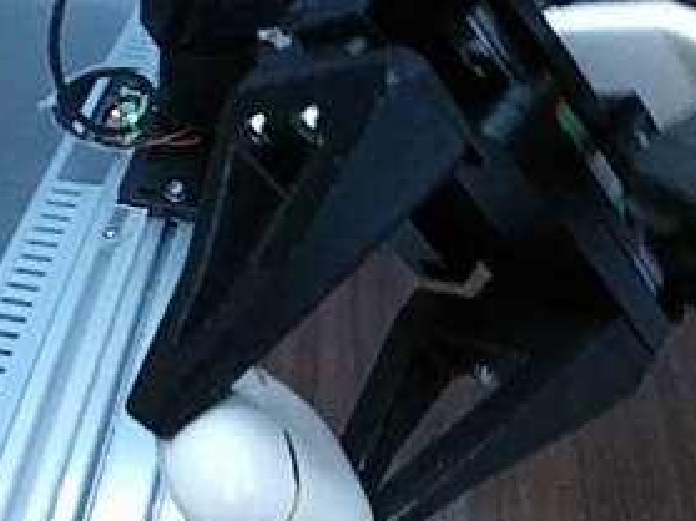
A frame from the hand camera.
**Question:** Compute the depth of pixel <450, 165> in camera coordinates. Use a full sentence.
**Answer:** From the viewpoint of this photo, pixel <450, 165> is 141 millimeters away.

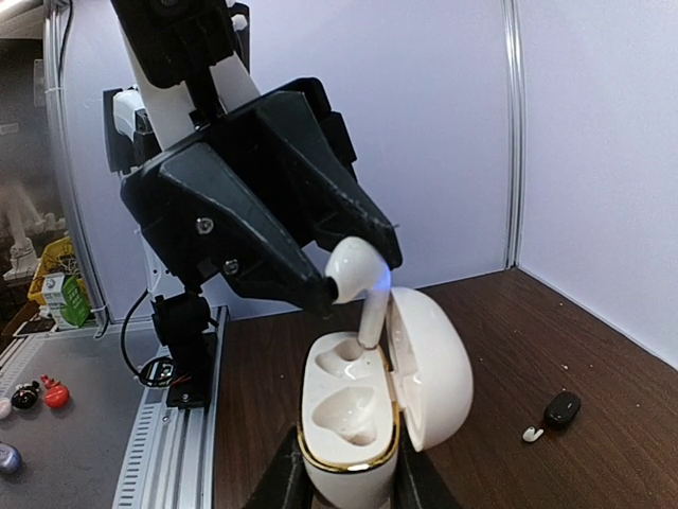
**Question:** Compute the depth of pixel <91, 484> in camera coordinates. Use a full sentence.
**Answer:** From the viewpoint of this photo, pixel <91, 484> is 309 millimeters away.

